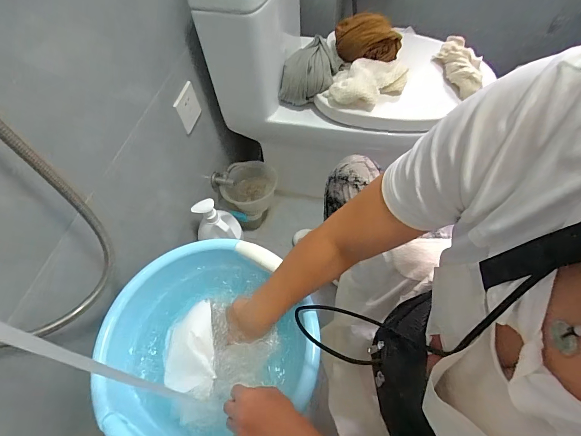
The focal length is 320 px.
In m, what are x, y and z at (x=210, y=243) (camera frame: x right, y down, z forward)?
(-0.145, 0.047, 0.579)

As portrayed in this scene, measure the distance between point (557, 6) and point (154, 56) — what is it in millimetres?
1508

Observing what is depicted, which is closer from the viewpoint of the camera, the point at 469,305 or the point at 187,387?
the point at 469,305

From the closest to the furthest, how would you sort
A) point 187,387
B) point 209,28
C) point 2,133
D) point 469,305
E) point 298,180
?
point 469,305, point 2,133, point 187,387, point 209,28, point 298,180

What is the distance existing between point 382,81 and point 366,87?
43 millimetres

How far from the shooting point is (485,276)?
0.267 meters

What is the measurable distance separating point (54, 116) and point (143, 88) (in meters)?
0.188

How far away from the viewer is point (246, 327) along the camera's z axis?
0.536 meters

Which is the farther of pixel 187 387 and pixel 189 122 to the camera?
pixel 189 122

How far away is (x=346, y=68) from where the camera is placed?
2.648ft

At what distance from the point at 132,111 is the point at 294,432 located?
28.71 inches

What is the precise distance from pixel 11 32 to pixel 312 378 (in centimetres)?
77.9

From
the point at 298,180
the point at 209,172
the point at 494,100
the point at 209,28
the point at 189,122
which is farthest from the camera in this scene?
the point at 298,180

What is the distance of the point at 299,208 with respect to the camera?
112.4 centimetres

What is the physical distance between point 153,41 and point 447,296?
707mm

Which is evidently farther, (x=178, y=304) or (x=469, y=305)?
(x=178, y=304)

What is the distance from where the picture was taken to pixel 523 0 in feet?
3.997

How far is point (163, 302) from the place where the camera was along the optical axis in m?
0.580

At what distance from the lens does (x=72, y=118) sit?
0.687m

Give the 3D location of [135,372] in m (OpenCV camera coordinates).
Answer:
(-0.258, 0.258, 0.529)

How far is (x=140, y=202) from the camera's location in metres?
0.831

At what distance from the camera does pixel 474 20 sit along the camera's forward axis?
126.6 centimetres

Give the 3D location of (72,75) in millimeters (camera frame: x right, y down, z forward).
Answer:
(-443, -288, 645)
